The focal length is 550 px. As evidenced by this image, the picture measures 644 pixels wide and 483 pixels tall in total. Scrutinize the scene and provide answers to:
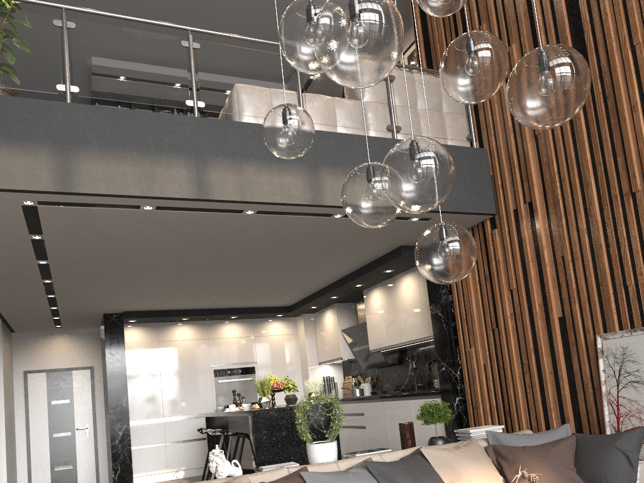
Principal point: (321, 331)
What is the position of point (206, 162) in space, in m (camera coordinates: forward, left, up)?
(3.83, 0.80, 1.17)

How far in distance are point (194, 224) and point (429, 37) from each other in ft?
10.8

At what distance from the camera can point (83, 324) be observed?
8.25 meters

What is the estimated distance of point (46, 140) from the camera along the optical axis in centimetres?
344

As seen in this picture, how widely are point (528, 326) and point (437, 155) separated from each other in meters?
3.23

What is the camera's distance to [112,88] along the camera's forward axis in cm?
373

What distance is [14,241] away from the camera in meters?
4.26

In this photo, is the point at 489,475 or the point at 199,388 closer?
the point at 489,475

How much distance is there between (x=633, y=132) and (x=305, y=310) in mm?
5511

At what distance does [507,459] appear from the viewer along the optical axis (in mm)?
3592

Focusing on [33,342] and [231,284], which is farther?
[33,342]

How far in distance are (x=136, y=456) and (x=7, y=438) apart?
5.41 feet

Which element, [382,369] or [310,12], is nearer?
[310,12]

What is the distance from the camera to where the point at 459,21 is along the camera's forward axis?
517cm

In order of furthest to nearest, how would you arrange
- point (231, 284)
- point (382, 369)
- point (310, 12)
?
point (382, 369), point (231, 284), point (310, 12)

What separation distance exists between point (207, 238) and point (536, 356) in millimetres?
2917

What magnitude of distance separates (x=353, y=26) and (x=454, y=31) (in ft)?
15.1

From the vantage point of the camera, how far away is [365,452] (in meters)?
3.88

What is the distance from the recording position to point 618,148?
147 inches

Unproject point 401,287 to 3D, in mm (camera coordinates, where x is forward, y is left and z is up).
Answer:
(6444, -931, 515)

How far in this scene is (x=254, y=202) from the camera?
3.95 meters

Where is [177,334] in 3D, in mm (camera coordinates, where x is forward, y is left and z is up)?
(8265, 2177, -47)

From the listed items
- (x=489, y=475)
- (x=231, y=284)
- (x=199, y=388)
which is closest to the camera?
(x=489, y=475)
